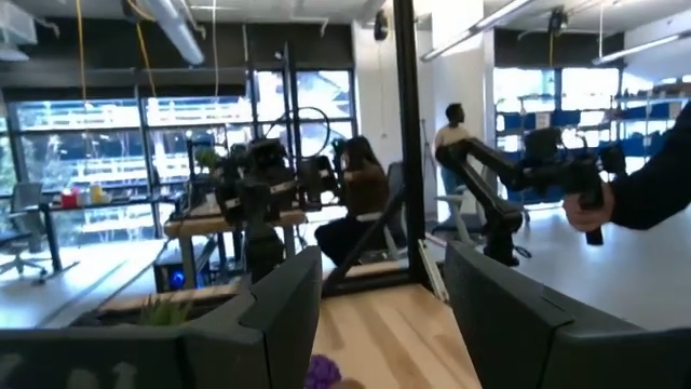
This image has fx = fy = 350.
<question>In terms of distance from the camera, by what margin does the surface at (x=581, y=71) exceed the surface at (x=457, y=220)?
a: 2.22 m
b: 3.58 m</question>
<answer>a</answer>
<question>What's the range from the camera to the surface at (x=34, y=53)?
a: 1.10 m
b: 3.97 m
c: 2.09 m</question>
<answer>b</answer>
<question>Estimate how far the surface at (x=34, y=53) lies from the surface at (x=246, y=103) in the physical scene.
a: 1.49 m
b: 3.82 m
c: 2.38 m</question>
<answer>c</answer>
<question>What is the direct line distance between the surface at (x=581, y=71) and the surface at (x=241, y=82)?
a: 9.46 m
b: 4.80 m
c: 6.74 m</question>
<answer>b</answer>
